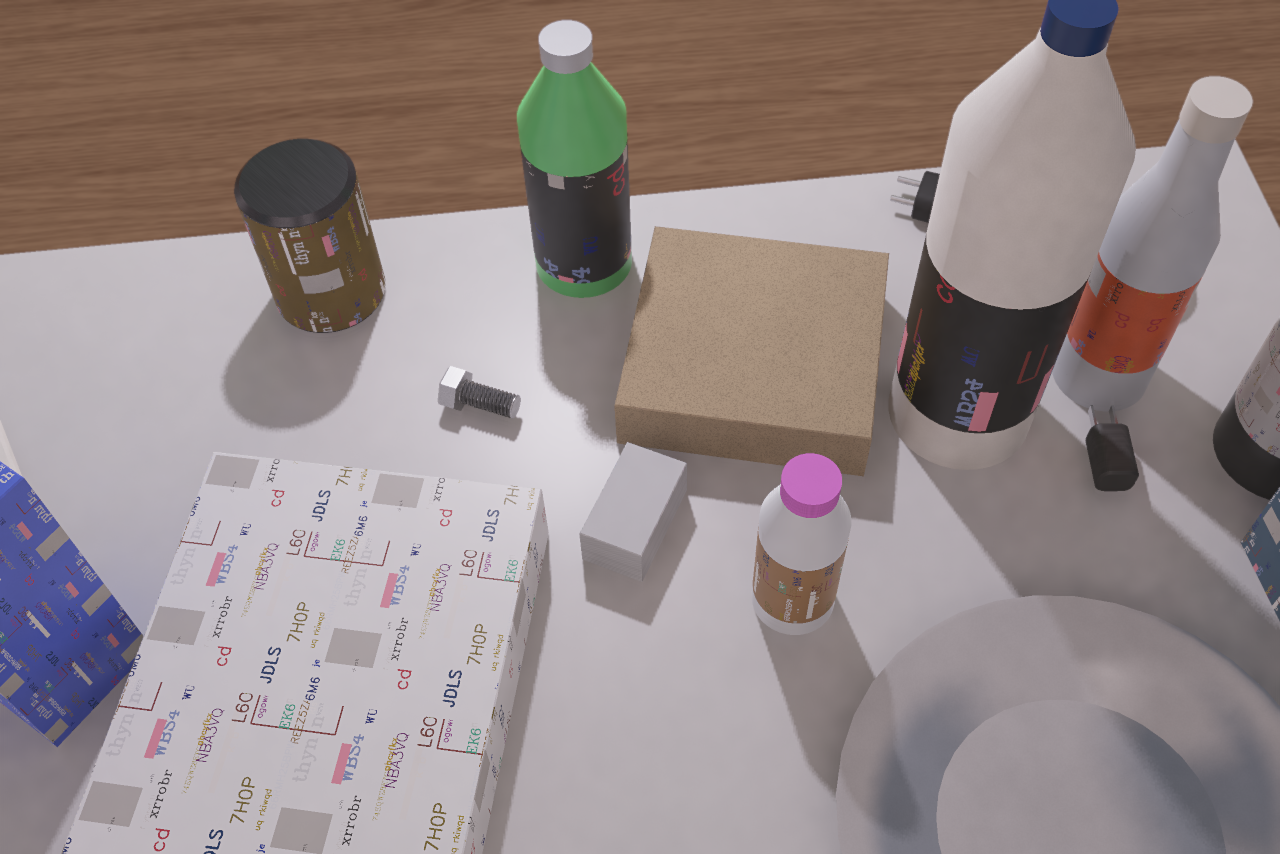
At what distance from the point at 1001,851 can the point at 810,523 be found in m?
0.196

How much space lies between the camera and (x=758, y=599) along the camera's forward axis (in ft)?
2.484

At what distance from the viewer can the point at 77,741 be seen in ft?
2.425

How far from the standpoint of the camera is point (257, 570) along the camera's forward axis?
737mm

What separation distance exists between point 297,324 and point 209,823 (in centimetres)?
34.6

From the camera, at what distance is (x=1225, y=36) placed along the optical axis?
7.684 feet

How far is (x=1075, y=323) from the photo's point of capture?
2.672 feet

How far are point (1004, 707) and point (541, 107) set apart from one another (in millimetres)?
427

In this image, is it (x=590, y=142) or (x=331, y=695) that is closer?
(x=331, y=695)

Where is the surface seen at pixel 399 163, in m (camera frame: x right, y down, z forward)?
(-0.393, -0.430, 2.213)

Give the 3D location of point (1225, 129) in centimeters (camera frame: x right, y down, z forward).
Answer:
(28.9, -14.7, 66.9)

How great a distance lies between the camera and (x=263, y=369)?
87.8cm

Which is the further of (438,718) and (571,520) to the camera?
(571,520)

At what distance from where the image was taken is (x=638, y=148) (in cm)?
222.1

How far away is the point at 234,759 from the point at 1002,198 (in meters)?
0.465

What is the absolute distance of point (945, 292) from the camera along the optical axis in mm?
713

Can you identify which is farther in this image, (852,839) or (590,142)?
(590,142)

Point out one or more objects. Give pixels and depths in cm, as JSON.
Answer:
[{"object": "can", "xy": [311, 234], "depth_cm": 81.3}, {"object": "block", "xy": [633, 511], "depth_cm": 77.6}]
